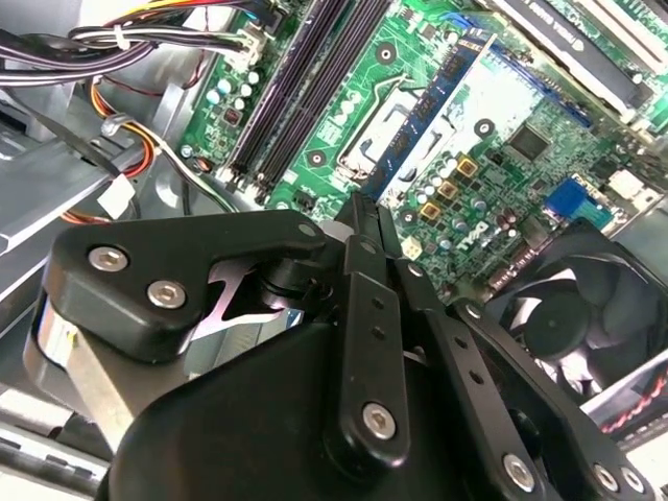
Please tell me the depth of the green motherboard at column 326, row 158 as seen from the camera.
~10.7 inches

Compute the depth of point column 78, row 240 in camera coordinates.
~2.9 inches

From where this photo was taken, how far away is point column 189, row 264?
~3.2 inches

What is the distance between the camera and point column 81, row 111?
~9.2 inches

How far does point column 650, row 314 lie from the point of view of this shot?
~6.7 inches

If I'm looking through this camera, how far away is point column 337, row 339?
~3.2 inches

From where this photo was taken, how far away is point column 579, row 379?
~7.7 inches

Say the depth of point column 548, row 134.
~10.1 inches

